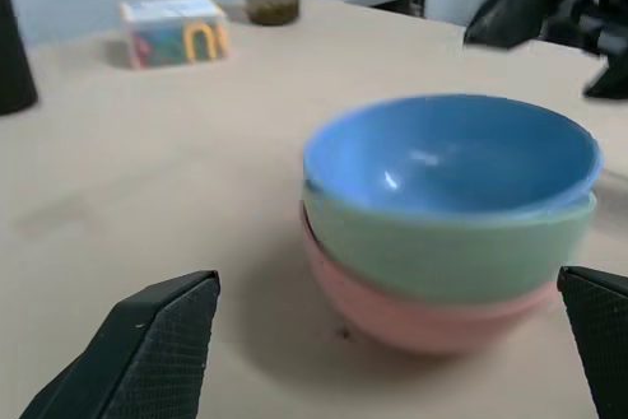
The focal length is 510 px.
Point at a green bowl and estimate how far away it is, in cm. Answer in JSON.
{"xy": [429, 260], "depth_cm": 19.6}
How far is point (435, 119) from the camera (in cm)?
28.8
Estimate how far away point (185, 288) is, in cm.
8.7
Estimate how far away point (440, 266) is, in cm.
19.6
